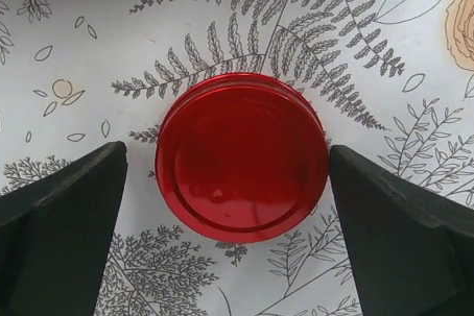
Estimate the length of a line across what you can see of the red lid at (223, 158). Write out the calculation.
True size ~ 5.8 cm
Endpoints: (156, 158), (327, 158)
Size in pixels = 327 - 156 = 171 px
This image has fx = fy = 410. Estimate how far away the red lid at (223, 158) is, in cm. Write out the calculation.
Distance = focal length * true size / size in pixels = 410 * 5.8 / 171 = 13.9 cm
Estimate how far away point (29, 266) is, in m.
0.079
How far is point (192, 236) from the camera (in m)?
0.169
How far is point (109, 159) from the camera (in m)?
0.129
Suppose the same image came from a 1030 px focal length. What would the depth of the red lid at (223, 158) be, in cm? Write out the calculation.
Distance = focal length * true size / size in pixels = 1030 * 5.8 / 171 = 34.9 cm
